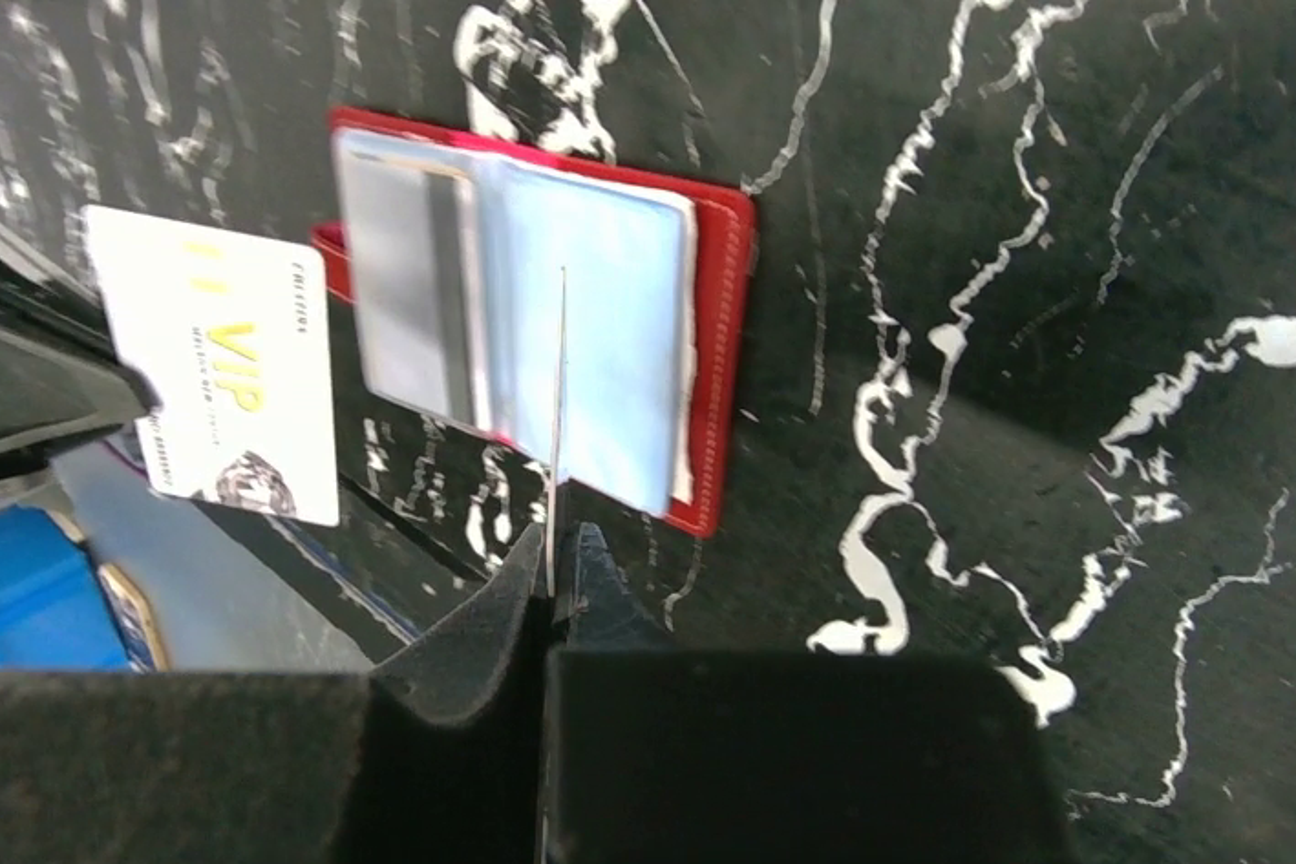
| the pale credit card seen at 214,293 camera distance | 0.183 metres |
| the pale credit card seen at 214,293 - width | 0.049 metres |
